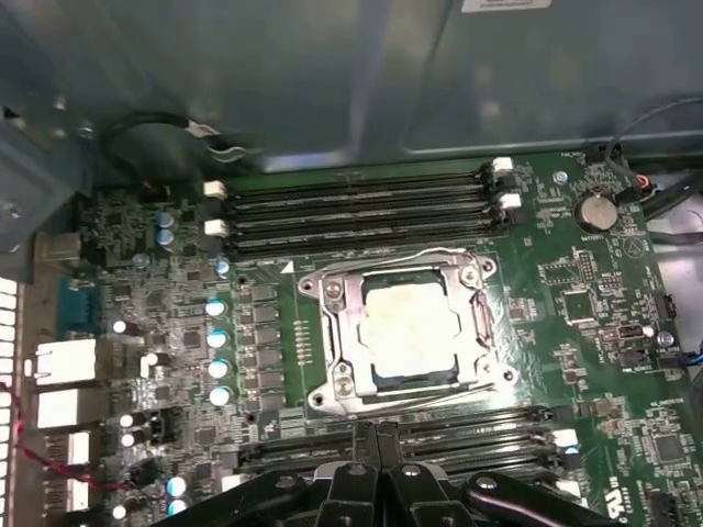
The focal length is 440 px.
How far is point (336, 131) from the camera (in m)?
0.21
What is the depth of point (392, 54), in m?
0.16
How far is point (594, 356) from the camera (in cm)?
22.3
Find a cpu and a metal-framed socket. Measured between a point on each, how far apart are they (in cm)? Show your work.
Cpu: pixel (412, 331), depth ≈ 21.2 cm
Metal-framed socket: pixel (335, 331), depth ≈ 21.3 cm
Offset across the image ≈ 3.7 cm
Depth offset = 21.3 − 21.2 = 0.1 cm
Total distance = √(offset across the image² + depth offset²) = √(3.7² + 0.1²) = 3.7 cm
